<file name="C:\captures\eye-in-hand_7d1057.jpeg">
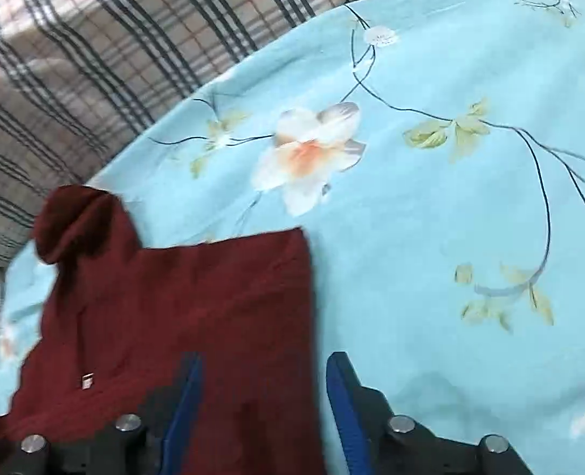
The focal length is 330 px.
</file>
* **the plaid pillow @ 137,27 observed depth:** 0.309 meters
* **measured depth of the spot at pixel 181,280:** 0.242 meters
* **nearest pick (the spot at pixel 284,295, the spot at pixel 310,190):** The spot at pixel 284,295
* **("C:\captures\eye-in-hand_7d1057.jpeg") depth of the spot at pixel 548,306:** 0.126 meters
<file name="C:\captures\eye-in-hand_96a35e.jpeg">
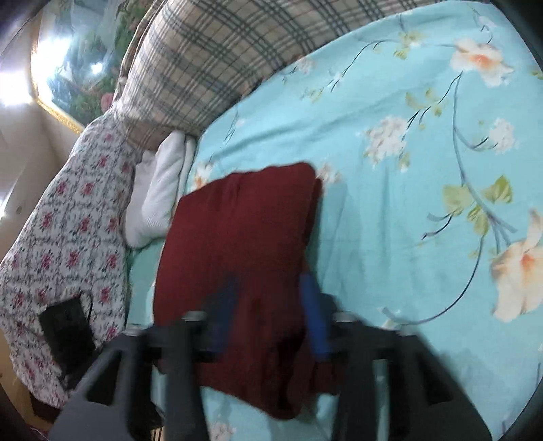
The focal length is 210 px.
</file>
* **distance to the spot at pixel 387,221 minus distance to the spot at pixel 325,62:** -0.124 meters
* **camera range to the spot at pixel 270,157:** 0.338 meters
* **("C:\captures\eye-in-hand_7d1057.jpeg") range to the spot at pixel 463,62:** 0.240 meters
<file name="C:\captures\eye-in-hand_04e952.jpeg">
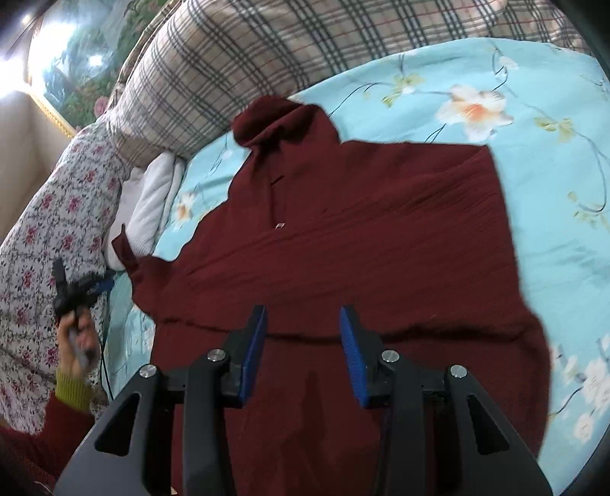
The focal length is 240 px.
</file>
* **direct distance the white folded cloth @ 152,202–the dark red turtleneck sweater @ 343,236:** 0.507 meters
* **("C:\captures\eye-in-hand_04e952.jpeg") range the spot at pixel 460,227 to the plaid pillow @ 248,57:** 0.416 meters
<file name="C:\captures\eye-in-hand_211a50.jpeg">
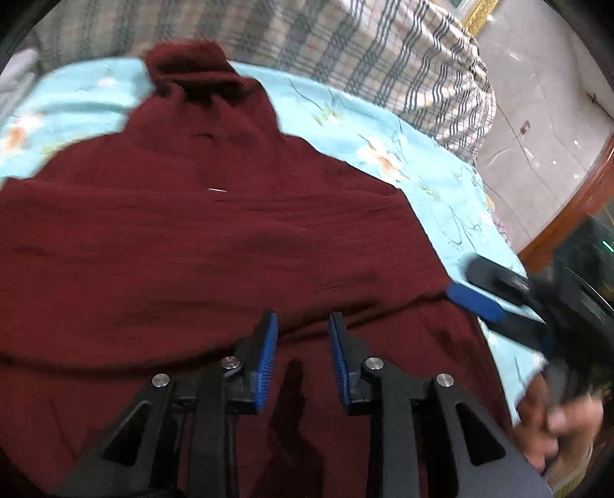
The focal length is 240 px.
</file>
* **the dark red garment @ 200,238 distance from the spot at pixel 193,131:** 0.139 meters
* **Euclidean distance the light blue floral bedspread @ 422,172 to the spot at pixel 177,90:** 0.461 meters
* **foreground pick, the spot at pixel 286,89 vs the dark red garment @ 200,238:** The dark red garment @ 200,238
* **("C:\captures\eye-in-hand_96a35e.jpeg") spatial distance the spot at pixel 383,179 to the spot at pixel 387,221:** 0.049 meters
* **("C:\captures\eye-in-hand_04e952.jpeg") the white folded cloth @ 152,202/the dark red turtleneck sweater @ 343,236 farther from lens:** The white folded cloth
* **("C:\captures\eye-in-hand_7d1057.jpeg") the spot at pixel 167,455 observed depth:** 0.063 meters
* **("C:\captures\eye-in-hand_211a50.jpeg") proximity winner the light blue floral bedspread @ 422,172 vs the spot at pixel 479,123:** The light blue floral bedspread @ 422,172
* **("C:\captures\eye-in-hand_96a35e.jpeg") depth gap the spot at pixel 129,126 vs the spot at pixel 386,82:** 0.387 meters
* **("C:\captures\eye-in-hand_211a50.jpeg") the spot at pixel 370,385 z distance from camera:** 0.071 meters
